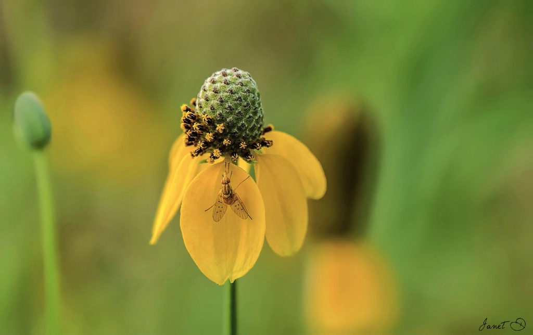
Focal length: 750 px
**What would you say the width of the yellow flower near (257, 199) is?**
0.034 metres

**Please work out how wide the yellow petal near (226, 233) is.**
0.015 metres

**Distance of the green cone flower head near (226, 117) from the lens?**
0.143 metres

